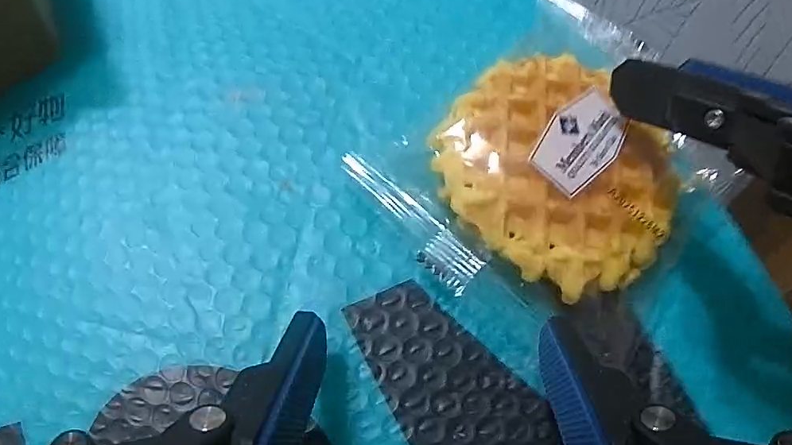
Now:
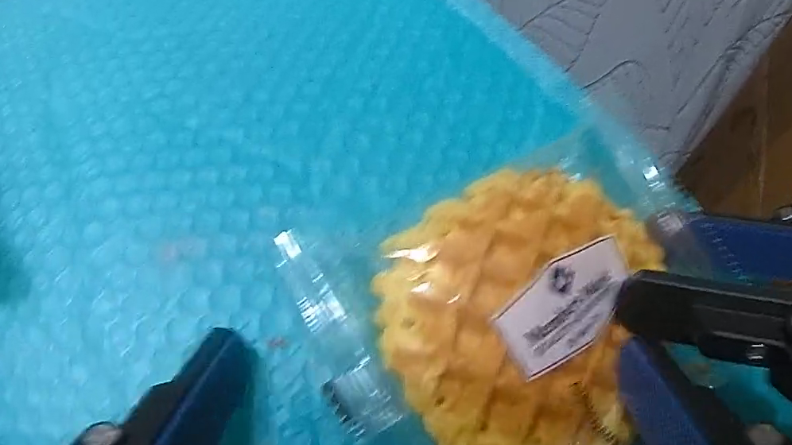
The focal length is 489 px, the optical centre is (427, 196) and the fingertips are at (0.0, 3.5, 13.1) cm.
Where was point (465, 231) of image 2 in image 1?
[487, 109]
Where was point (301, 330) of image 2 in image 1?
[316, 162]
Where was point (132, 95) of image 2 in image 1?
out of view
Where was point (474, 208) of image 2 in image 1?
[486, 92]
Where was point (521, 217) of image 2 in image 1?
[524, 89]
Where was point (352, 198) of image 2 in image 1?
[386, 86]
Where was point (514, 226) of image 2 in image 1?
[522, 96]
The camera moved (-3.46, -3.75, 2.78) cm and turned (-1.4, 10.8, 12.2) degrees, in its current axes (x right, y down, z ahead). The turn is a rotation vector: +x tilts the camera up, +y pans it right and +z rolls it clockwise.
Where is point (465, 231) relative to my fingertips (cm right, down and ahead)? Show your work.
Match in image 1: (487, 109)
Lens distortion: small
With the camera's turn undone = (487, 109) rotated by (1.4, -10.8, -12.2) degrees = (374, 96)
Parallax in y = 96 - 231 = -135 px
Pixels from centre = 96 - 196 = -100 px
Depth = (focal length * move down - pixels from centre * move ahead) / parallax = (489 * (-3.75) - (-100) * 2.78) / (-135) = (-1833.75 - (-278)) / (-135) = -1555.75 / (-135) = 11.5 cm
Right of the camera = (x - centre x) * depth / focal length = (465 - 427) * 11.5 / 489 = 0.9 cm
Down from the camera = (y - centre y) * depth / focal length = (231 - 196) * 11.5 / 489 = 0.8 cm
Offset = (right, down, depth) - fingertips = (0.9, 0.8, 11.5) - (0.0, 3.5, 13.1) = (0.9, -2.7, -1.6) cm
If I closed now, would that point be between the fingertips? no
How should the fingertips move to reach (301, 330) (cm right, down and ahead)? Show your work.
Match in image 1: (316, 162)
Lens distortion: small
With the camera's turn undone = (316, 162) rotated by (1.4, -10.8, -12.2) degrees = (207, 184)
Parallax in y = 184 - 330 = -146 px
Pixels from centre = 184 - 196 = -12 px
Depth = (focal length * move down - pixels from centre * move ahead) / parallax = (489 * (-3.75) - (-12) * 2.78) / (-146) = (-1833.75 - (-33.36)) / (-146) = -1800.39 / (-146) = 12.3 cm
Right of the camera ≈ -3.3 cm
Down from the camera ≈ 3.5 cm
Offset = (right, down, depth) - fingertips = (-3.3, 3.5, 12.3) - (0.0, 3.5, 13.1) = (-3.3, 0.0, -0.8) cm
If I closed now, would that point be between the fingertips? maybe
